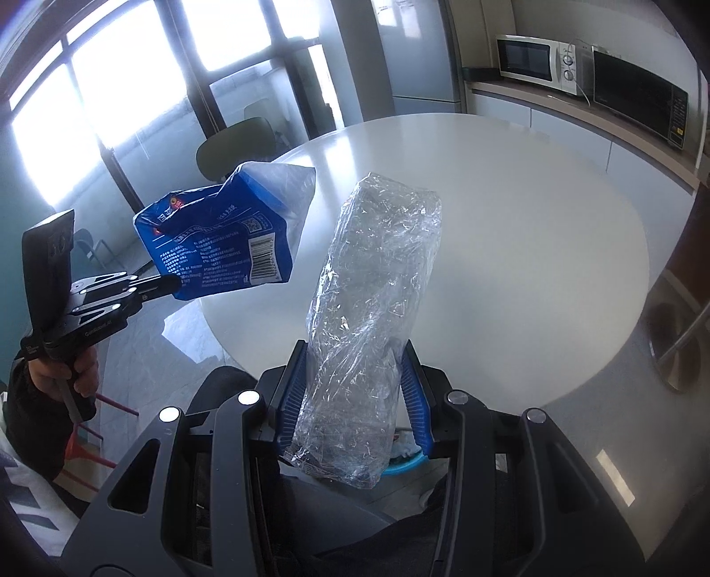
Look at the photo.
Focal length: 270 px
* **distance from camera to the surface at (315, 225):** 37 cm.
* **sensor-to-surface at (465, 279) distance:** 24 cm.
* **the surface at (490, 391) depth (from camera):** 17 cm.
